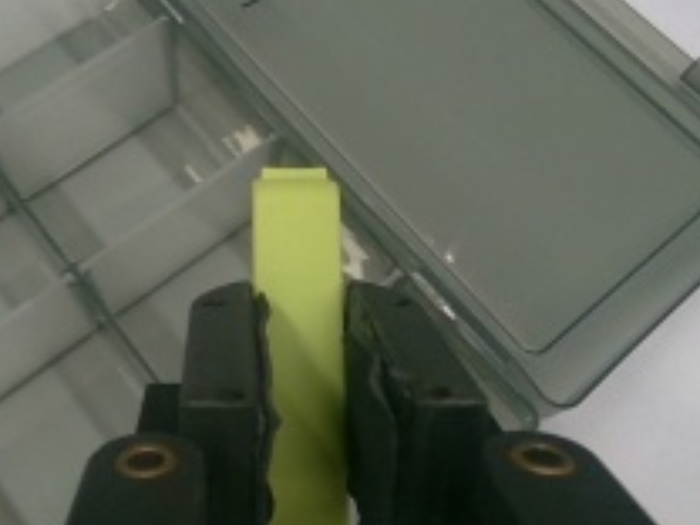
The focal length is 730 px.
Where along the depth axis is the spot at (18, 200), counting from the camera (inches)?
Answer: 7.9
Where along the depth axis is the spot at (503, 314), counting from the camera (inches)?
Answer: 8.7
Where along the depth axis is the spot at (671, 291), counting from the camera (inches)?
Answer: 9.3
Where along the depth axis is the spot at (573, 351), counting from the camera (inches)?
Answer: 8.6
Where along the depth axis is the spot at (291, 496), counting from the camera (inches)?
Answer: 3.4
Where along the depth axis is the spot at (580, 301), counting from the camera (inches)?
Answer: 9.0
